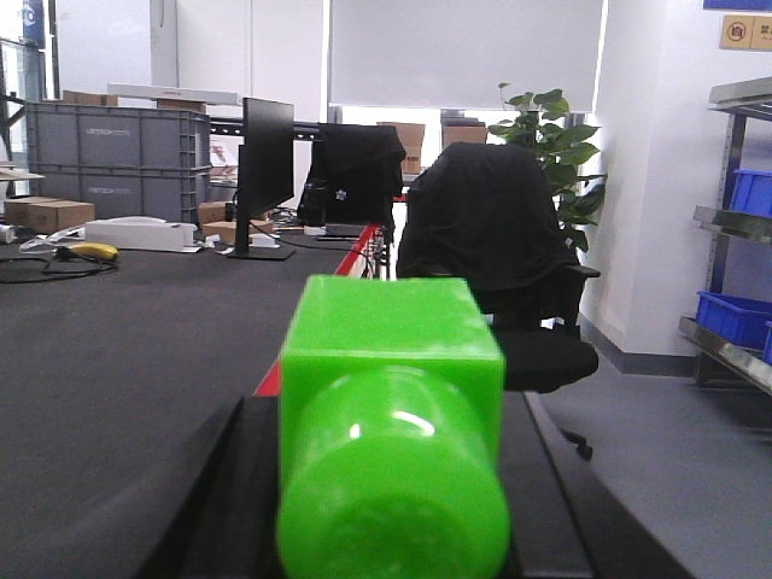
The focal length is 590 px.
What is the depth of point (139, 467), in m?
0.563
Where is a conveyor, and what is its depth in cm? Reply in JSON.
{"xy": [121, 350], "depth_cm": 92.2}
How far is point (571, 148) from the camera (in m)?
3.186
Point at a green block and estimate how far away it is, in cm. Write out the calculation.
Position in the image: (392, 350)
Endpoints: (279, 427), (501, 427)
Apparent size = 501 - 279 = 222 px
True size ~ 3.2 cm
Depth = focal length * true size / apparent size = 590 * 3.2 / 222 = 8.5 cm
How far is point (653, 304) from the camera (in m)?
2.805
